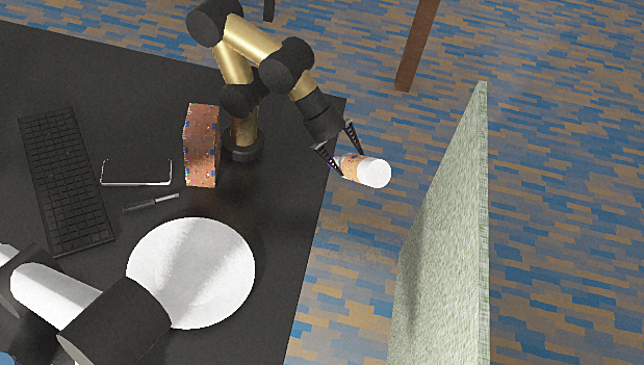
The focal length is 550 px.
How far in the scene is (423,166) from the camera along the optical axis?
7.874 feet

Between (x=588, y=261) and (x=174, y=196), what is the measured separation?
1.685 metres

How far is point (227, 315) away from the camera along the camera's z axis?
1.088 metres

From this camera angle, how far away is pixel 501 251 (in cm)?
217.6

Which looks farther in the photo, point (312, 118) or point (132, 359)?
point (312, 118)

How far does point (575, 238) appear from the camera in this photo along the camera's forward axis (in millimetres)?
2267

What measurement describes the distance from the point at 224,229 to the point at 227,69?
35.0 centimetres

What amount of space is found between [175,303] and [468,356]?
0.570m

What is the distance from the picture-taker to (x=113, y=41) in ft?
8.675

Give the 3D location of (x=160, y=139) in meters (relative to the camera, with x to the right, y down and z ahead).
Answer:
(-0.406, -0.108, 1.375)

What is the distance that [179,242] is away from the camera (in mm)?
1191

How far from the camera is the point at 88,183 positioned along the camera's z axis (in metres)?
1.240

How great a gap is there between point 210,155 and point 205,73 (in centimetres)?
43.1

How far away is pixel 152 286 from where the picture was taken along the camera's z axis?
1116 mm

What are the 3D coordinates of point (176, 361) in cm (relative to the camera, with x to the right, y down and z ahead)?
(-27.4, 33.6, 103.6)
